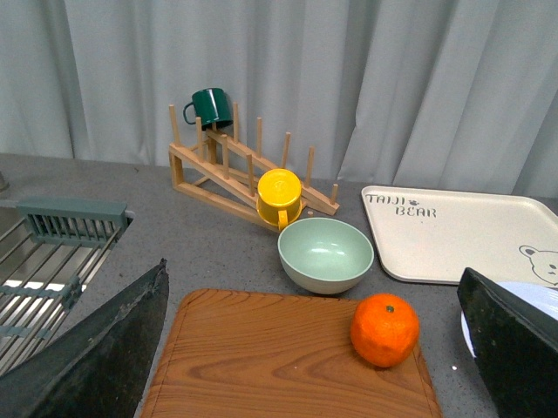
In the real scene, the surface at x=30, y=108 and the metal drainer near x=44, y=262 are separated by 36.7 cm, point to point.
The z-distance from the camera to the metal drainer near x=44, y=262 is 59.8 cm.
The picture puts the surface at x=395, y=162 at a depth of 77.4 cm.
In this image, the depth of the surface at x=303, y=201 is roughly 68.0 cm.
